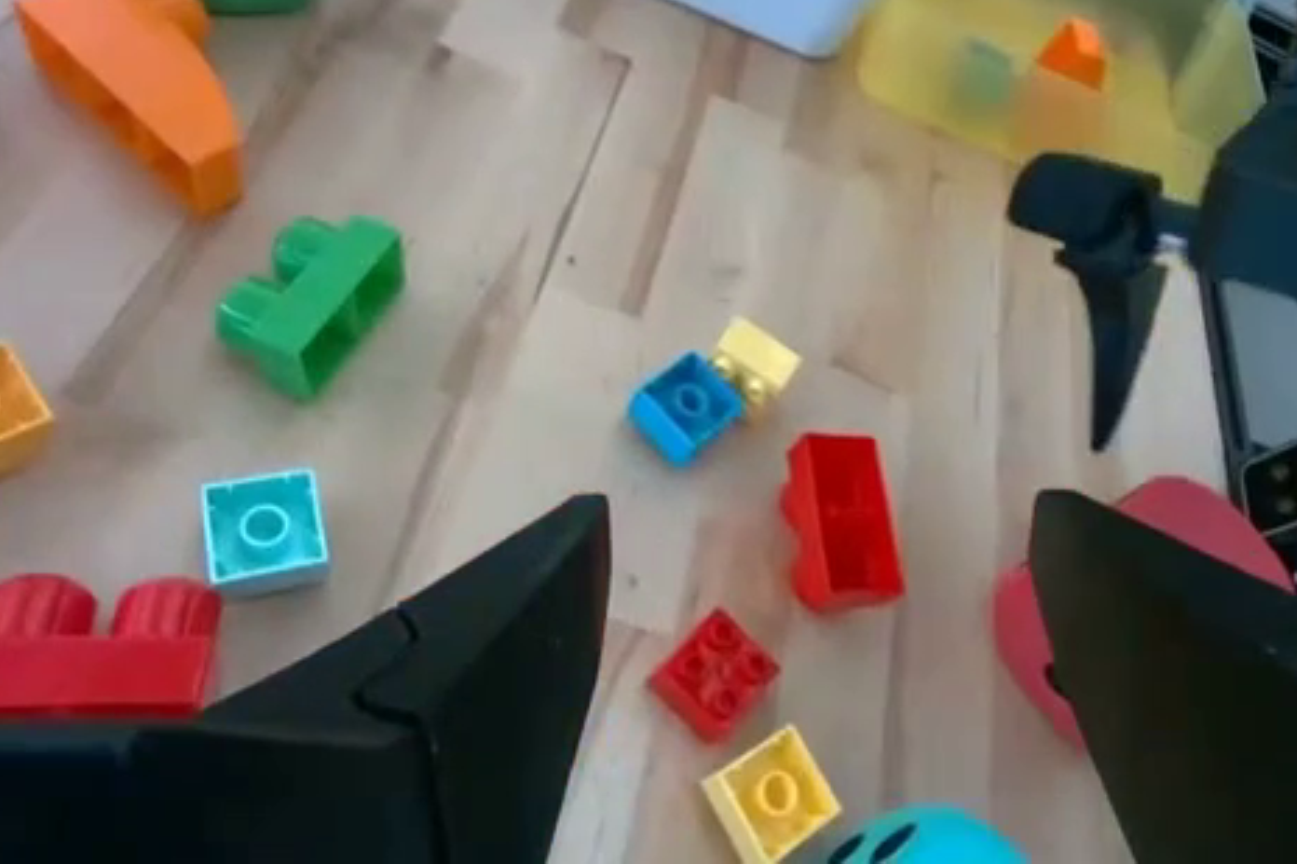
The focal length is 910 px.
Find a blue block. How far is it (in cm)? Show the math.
Location: (266, 515)
Endpoints: (255, 479), (272, 592)
Size in the image = √((272 - 255)² + (592 - 479)²) = 114 px
True size ≈ 3.5 cm
Distance from the camera = focal length × true size / size in the image = 910 × 3.5 / 114 = 27.9 cm
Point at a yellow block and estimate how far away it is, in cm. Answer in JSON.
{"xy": [770, 792], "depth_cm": 30.0}
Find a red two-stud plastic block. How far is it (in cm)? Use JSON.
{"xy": [29, 666], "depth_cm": 23.0}
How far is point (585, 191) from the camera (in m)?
0.42
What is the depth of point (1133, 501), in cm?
34.1
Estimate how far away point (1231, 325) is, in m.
0.54
